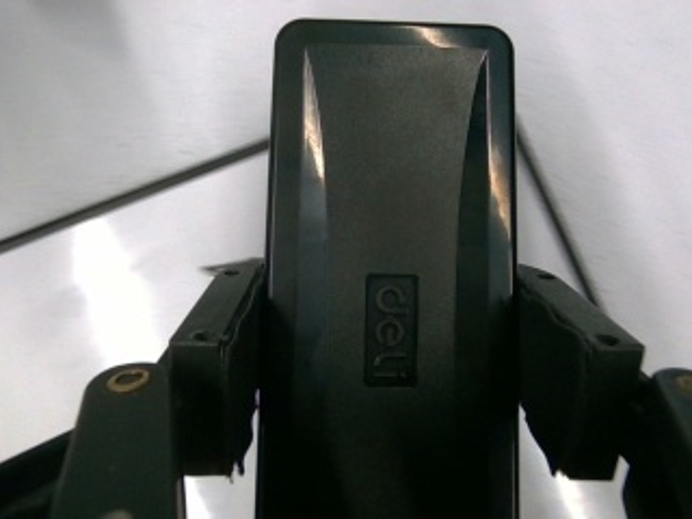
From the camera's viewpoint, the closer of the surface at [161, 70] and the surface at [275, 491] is the surface at [275, 491].
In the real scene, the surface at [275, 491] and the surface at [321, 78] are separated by seven centimetres, point to point.
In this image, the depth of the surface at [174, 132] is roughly twelve centimetres.
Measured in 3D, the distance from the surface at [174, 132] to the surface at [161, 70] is two centimetres.
